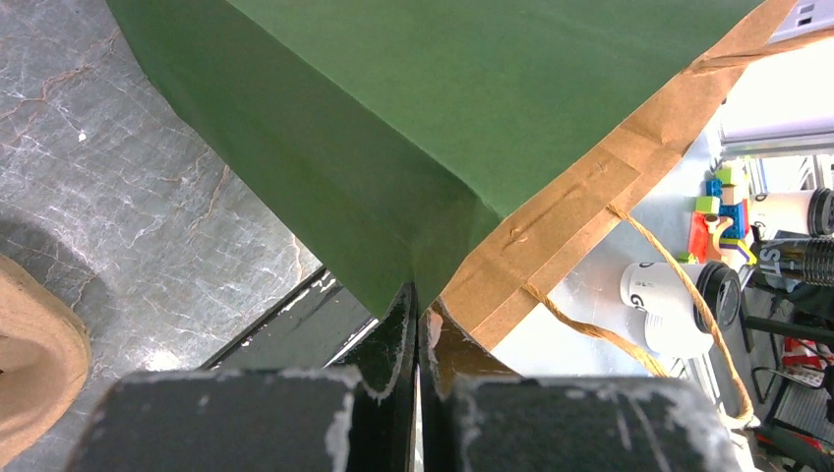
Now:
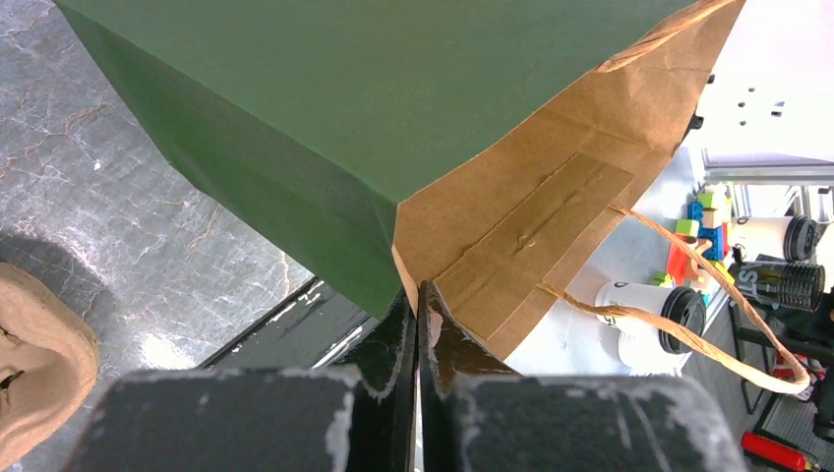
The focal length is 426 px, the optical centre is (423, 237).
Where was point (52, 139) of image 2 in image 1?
[28, 105]
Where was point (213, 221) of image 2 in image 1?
[216, 200]
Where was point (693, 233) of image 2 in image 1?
[714, 210]
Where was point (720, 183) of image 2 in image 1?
[737, 158]
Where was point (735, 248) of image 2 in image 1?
[753, 226]
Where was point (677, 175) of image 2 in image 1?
[694, 153]
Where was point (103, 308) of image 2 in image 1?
[95, 299]
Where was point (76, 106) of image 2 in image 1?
[54, 68]
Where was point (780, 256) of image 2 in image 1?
[803, 231]
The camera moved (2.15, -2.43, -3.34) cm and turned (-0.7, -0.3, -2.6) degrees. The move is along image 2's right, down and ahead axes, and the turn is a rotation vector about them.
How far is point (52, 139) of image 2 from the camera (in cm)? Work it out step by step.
In image 1: (28, 105)
Lens distortion: small
Corrected for the turn = (28, 105) rotated by (0.7, 0.3, 2.6) degrees = (37, 82)
Disparity in y = 82 - 139 = -57 px
Pixels from centre = 82 - 237 = -155 px
Depth = (focal length × move down - pixels from centre × move ahead) / disparity = (426 × (-2.43) - (-155) × (-3.34)) / (-57) = (-1035.18 - 517.7) / (-57) = -1552.88 / (-57) = 27.2 cm
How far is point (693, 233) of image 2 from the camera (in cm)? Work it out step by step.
In image 1: (714, 210)
Lens distortion: small
Corrected for the turn = (714, 210) rotated by (0.7, 0.3, 2.6) degrees = (719, 218)
Disparity in x = 719 - 693 = 26 px
Pixels from centre = 719 - 423 = 296 px
Depth = (focal length × move right - pixels from centre × move ahead) / disparity = (426 × 2.15 - 296 × (-3.34)) / 26 = (915.9 - (-988.64)) / 26 = 1904.54 / 26 = 73.3 cm
